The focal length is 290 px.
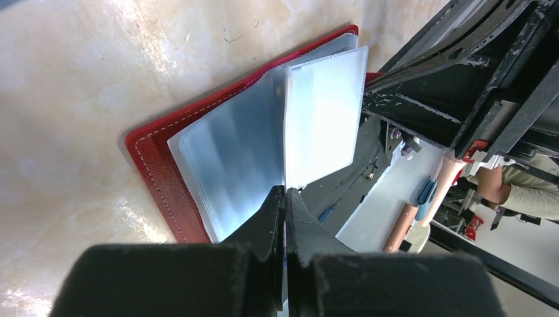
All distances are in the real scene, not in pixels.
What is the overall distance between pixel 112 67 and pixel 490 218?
595.7cm

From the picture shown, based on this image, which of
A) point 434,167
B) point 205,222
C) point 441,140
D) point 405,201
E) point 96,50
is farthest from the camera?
point 434,167

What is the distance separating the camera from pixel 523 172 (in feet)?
3.878

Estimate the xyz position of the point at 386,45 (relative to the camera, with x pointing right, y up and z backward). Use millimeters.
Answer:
(88, 97, -242)

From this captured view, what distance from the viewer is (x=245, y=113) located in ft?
0.483

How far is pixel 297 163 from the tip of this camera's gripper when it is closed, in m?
0.046

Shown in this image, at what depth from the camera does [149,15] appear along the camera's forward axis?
9.8cm

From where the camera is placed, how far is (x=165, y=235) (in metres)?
0.143

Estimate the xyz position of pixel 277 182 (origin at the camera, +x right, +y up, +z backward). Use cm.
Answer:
(-0.5, -1.6, -18.6)

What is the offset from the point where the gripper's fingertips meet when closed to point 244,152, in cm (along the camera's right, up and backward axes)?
(-2.2, 2.3, -0.7)

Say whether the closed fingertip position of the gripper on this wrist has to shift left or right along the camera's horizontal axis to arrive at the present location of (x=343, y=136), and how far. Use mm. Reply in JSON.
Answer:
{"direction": "right", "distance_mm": 44}

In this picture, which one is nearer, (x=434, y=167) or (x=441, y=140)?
(x=441, y=140)

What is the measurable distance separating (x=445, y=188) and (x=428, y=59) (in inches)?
23.43

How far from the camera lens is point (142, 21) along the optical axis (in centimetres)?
9.7

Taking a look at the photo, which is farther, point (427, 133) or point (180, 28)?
point (427, 133)

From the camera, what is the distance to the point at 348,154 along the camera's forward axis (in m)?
0.223

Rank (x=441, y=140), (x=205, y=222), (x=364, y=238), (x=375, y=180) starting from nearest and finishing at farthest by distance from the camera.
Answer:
(x=205, y=222) → (x=441, y=140) → (x=375, y=180) → (x=364, y=238)

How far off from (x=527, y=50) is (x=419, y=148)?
0.847ft

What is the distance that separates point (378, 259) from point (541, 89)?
168 millimetres

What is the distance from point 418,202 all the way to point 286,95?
0.549 metres

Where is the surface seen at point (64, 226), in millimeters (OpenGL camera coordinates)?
(-82, -25, -105)

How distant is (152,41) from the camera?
0.336 ft

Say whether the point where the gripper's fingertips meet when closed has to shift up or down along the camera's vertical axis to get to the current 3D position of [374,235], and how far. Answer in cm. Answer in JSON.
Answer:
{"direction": "down", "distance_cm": 10.6}

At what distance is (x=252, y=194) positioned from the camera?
0.563 ft

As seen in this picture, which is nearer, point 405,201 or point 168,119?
point 168,119

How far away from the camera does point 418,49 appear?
0.991 ft

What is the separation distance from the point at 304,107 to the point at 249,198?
0.208 ft
